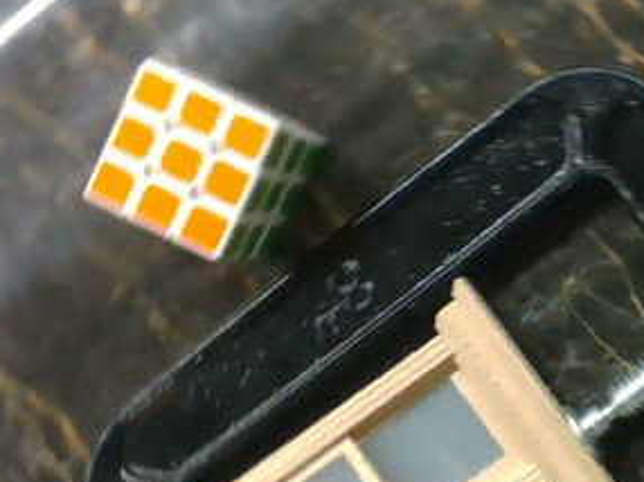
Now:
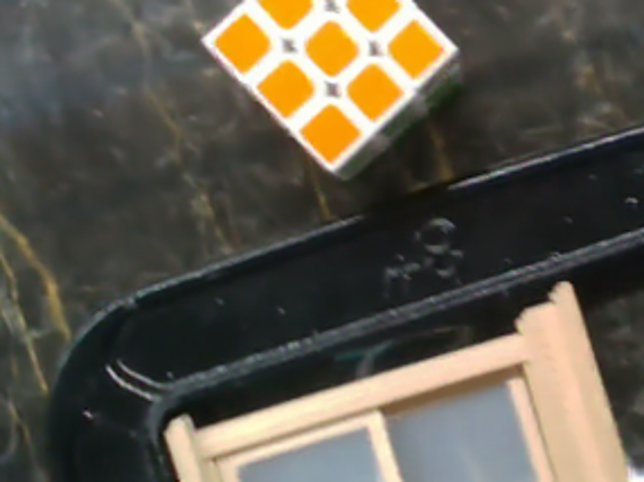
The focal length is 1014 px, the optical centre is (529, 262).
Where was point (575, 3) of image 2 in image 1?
[394, 39]
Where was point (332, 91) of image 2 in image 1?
[193, 194]
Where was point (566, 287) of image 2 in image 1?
[462, 281]
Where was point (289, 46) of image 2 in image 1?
[148, 171]
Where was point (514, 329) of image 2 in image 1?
[435, 332]
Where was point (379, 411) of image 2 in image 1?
[349, 436]
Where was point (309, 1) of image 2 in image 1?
[151, 129]
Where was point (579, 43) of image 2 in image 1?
[410, 71]
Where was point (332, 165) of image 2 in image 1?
[216, 253]
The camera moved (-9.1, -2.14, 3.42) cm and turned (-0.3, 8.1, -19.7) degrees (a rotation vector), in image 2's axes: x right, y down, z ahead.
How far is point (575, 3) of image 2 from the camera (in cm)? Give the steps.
Match in image 1: (394, 39)
Lens distortion: small
Without the rotation = (394, 39) rotated by (0.3, -8.1, 19.7) degrees = (334, -30)
Disparity in x = 334 - 575 = -241 px
Pixels from centre = 334 - 529 = -195 px
Depth = (focal length * move right - pixels from centre * move ahead) / disparity = (1014 * (-9.1) - (-195) * 3.42) / (-241) = (-9227.4 - (-666.9)) / (-241) = -8560.5 / (-241) = 35.5 cm
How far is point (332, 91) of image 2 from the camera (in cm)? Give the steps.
Match in image 1: (193, 194)
Lens distortion: small
Without the rotation = (193, 194) rotated by (0.3, -8.1, 19.7) degrees = (75, 44)
Disparity in x = 75 - 332 = -257 px
Pixels from centre = 75 - 529 = -454 px
Depth = (focal length * move right - pixels from centre * move ahead) / disparity = (1014 * (-9.1) - (-454) * 3.42) / (-257) = (-9227.4 - (-1552.68)) / (-257) = -7674.72 / (-257) = 29.9 cm
